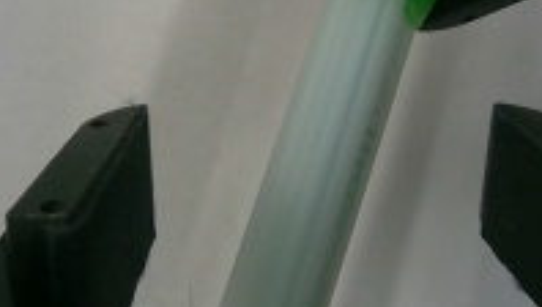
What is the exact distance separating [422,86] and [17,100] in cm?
13.1

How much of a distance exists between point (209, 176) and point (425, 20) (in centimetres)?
9.4

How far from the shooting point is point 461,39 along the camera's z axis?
0.630 feet

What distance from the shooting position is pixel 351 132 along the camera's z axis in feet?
0.325

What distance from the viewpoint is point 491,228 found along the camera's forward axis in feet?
0.324

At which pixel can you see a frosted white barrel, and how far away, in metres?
[335,132], 0.098 metres

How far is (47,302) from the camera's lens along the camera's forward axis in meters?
0.071

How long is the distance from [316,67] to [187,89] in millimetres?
99

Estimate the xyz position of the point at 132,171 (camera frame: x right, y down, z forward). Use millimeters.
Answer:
(-21, 3, 91)

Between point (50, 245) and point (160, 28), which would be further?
point (160, 28)

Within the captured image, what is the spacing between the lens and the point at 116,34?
195mm

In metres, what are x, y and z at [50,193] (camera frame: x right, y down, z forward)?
(-0.028, 0.005, 0.075)

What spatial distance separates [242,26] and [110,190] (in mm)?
123

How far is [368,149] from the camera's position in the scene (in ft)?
0.340

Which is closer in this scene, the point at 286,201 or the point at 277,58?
the point at 286,201

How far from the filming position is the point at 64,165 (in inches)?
3.23

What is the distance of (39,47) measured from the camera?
19.5cm

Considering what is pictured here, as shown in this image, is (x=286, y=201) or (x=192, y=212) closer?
(x=286, y=201)
